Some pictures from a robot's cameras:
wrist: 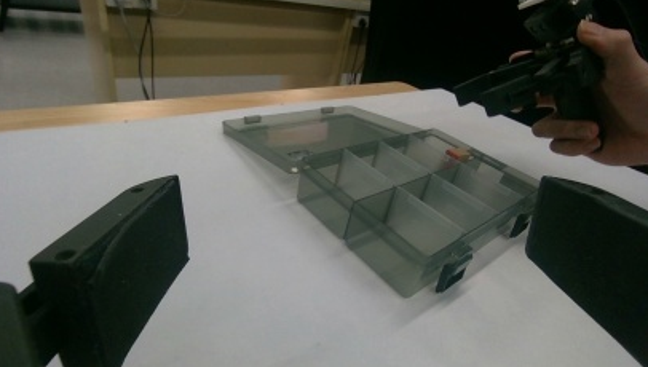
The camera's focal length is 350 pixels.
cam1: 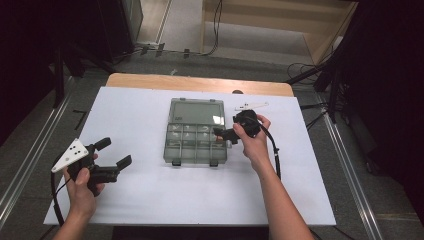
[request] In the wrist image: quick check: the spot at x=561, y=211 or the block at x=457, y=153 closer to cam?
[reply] The spot at x=561, y=211.
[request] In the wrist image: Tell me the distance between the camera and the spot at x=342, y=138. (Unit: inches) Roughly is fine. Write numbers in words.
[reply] Sixteen inches.
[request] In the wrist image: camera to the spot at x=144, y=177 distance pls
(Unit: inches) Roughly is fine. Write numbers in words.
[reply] Eleven inches.
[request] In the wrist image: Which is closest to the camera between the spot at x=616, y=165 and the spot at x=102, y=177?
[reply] The spot at x=102, y=177.
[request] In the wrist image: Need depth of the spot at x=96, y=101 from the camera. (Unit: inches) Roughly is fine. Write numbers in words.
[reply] Seventy-three inches.
